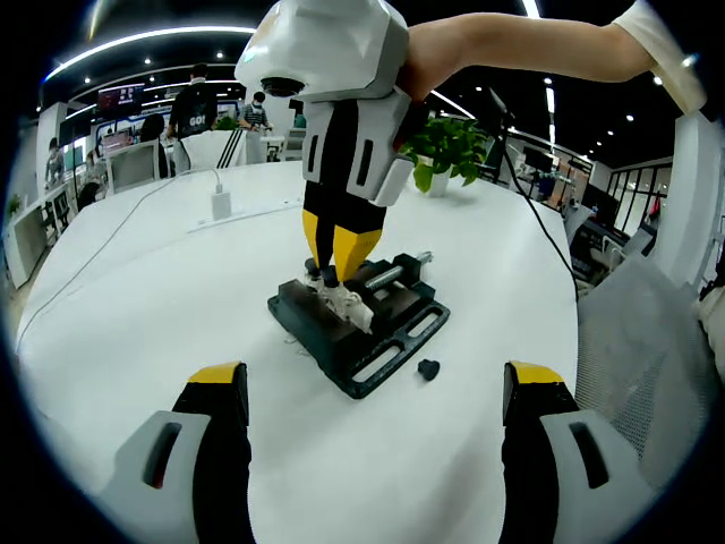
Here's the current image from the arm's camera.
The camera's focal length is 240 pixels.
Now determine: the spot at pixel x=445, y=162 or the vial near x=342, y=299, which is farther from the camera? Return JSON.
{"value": "spot at pixel x=445, y=162"}
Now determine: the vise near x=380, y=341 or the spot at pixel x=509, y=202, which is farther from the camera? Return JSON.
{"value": "spot at pixel x=509, y=202"}
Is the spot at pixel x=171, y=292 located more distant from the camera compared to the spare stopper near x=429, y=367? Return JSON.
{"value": true}
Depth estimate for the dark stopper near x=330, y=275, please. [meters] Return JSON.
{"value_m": 0.184}
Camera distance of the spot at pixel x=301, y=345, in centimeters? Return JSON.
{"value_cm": 19.7}
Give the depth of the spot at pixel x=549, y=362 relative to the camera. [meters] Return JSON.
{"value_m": 0.206}
